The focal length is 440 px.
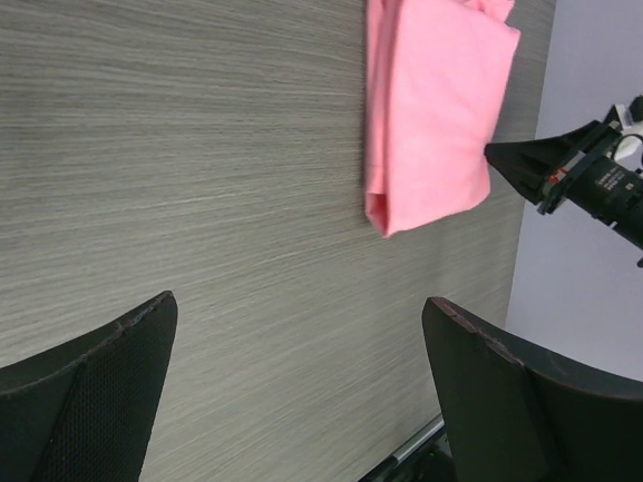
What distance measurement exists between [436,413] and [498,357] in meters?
0.555

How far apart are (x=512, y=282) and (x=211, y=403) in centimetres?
55.9

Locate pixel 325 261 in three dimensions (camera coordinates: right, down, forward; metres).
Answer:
(0.004, 0.017, 0.367)

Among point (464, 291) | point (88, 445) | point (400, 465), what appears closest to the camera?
point (88, 445)

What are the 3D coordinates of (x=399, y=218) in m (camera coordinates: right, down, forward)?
(0.066, -0.019, 0.372)

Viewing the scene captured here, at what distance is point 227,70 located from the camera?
0.267 m

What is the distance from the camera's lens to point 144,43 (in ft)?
0.750

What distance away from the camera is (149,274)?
0.256 m

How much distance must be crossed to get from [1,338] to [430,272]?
1.339 ft

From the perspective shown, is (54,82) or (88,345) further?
(54,82)

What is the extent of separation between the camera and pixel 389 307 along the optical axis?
1.489 feet

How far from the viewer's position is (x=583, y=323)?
694mm

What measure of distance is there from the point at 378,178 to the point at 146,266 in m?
0.191

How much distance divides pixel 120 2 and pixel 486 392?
0.238 m

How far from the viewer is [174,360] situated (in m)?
0.279

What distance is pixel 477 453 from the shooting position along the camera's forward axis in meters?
0.103

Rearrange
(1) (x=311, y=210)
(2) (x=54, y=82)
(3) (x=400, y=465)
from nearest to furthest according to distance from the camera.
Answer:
1. (2) (x=54, y=82)
2. (1) (x=311, y=210)
3. (3) (x=400, y=465)

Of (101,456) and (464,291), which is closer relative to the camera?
(101,456)

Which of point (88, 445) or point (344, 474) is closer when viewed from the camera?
point (88, 445)

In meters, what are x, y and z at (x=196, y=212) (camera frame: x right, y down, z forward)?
(-0.077, -0.018, 0.270)

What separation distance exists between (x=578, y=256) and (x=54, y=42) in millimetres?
719

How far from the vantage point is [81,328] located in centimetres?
23.3

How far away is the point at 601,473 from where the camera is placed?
0.205ft
